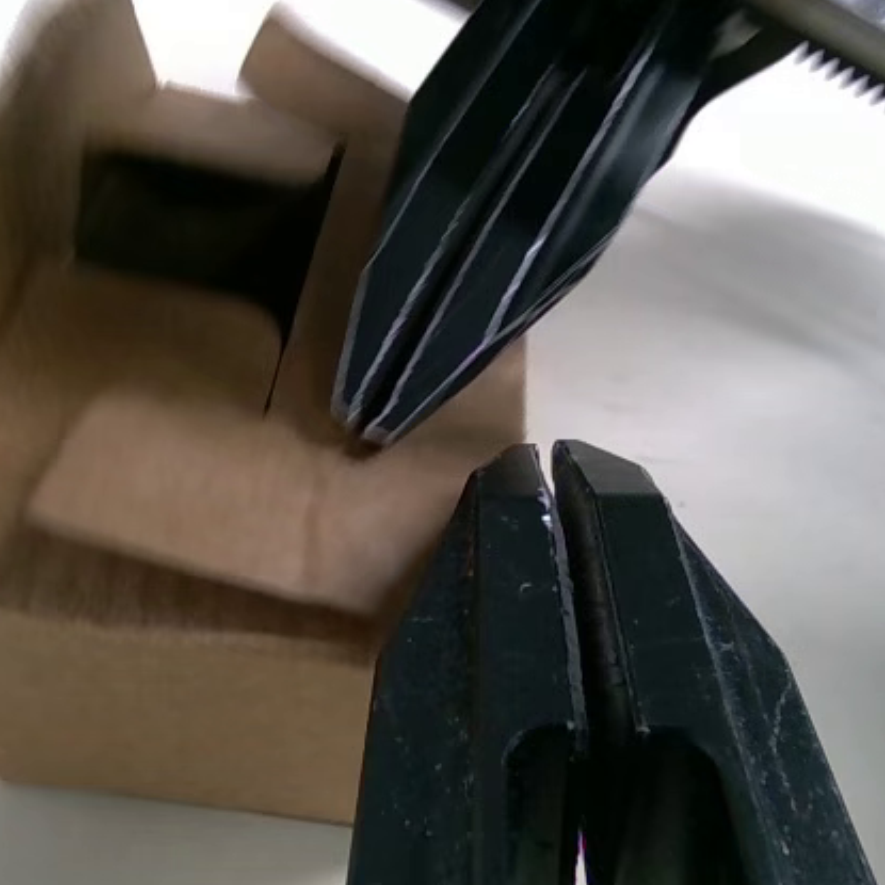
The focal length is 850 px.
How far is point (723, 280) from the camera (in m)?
0.253
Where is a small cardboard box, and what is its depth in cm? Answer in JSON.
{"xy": [148, 566], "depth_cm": 8.9}
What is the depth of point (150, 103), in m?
0.122
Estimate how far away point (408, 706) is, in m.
0.060
